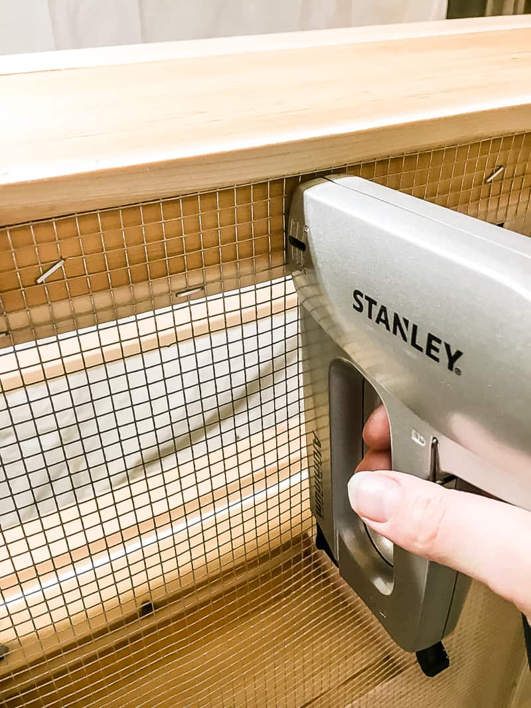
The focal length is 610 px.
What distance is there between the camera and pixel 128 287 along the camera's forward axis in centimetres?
29

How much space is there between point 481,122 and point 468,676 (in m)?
0.63

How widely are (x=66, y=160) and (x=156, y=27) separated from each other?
0.99 metres

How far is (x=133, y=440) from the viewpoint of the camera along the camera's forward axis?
1.77ft

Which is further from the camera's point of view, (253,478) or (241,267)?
(253,478)

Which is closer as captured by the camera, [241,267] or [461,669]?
[241,267]

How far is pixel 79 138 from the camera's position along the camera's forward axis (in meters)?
0.29

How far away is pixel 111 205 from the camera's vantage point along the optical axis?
26cm

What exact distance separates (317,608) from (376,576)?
0.16m

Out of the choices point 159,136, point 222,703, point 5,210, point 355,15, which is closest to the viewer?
point 5,210

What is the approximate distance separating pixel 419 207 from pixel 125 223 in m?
0.13

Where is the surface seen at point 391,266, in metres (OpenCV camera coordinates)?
(0.05, -0.04, 0.26)

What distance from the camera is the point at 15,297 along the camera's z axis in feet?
0.88

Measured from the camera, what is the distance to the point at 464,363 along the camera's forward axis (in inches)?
9.4

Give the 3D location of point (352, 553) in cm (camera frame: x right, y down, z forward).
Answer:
(6, 14, 44)

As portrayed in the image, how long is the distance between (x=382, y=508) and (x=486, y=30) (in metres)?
0.57

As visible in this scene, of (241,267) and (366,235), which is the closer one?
(366,235)

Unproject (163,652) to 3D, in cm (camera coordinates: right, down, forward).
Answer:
(-8, 25, 50)

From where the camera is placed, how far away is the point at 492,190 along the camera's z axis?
0.40 m

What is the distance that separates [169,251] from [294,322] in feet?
0.44

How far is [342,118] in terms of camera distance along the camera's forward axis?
1.03 ft

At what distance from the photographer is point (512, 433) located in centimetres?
24

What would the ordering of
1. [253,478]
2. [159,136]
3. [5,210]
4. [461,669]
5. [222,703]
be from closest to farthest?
[5,210] < [159,136] < [253,478] < [222,703] < [461,669]
